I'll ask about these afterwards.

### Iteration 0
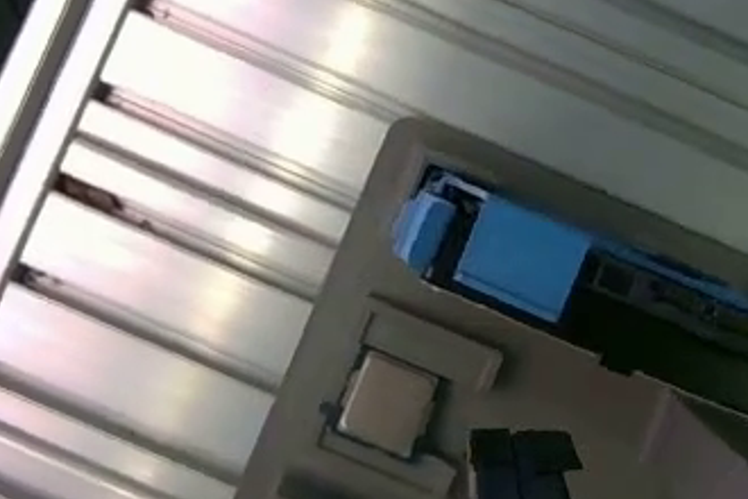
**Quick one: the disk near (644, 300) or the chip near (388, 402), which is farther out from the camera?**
the chip


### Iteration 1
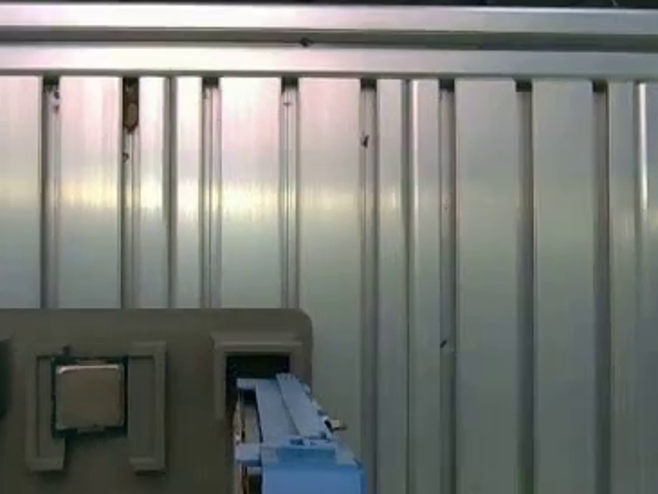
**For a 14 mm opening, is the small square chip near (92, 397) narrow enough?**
no

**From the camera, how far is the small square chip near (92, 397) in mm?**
338 mm

